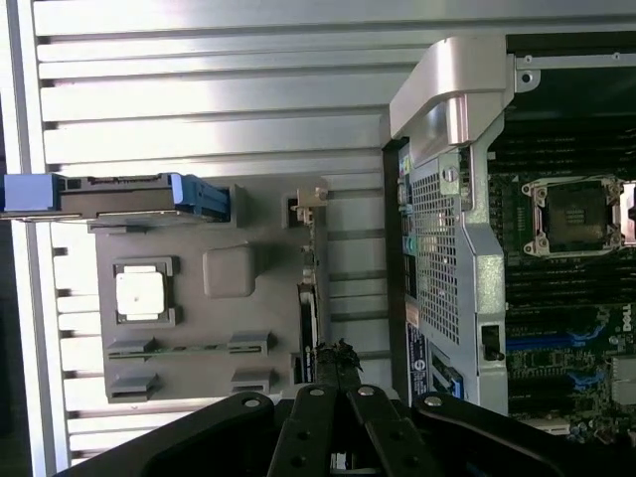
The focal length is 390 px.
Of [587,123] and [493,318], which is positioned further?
[587,123]

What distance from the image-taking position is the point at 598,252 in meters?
0.366

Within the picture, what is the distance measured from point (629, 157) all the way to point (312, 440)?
1.390ft

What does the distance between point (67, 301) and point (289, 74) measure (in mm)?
307

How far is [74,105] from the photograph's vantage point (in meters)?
0.371

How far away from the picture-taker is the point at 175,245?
1.199 ft

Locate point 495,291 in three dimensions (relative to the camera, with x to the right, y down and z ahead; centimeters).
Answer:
(9.7, 2.7, 21.2)

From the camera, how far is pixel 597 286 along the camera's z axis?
1.205ft

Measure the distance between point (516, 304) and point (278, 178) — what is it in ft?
0.825

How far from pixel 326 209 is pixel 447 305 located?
16.1 cm

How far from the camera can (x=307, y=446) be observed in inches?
3.15

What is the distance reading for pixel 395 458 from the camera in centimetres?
7.6

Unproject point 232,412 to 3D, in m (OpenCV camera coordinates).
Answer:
(-0.021, 0.042, 0.095)

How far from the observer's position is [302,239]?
372mm

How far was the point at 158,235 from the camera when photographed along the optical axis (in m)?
0.364

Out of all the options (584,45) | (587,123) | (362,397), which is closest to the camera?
(362,397)

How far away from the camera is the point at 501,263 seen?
0.212 meters

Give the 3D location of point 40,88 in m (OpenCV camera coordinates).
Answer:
(-0.266, -0.148, 0.371)

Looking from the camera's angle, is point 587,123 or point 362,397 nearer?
point 362,397

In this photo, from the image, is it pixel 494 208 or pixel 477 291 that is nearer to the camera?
pixel 477 291

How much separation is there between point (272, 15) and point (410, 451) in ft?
1.298

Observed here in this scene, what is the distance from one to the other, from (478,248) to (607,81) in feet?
0.482

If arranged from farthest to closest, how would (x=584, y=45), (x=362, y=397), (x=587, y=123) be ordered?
(x=587, y=123) > (x=584, y=45) > (x=362, y=397)
